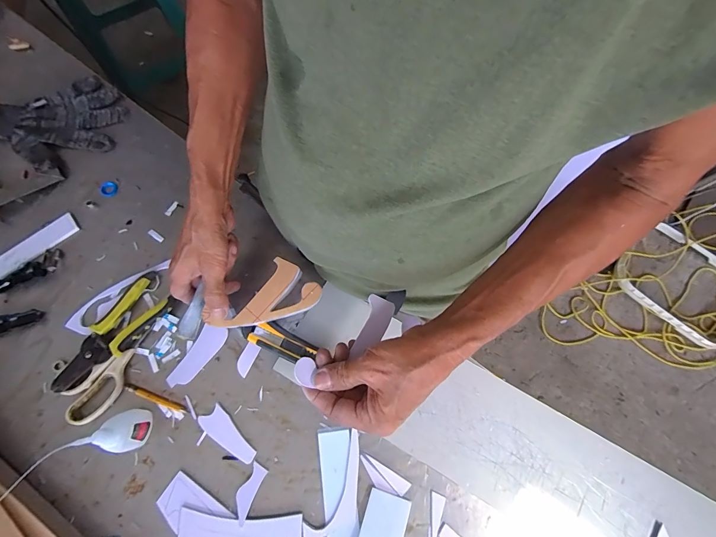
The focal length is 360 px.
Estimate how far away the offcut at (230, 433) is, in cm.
43.9
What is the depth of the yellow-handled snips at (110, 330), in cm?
46.5
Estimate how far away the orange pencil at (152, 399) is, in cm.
44.9
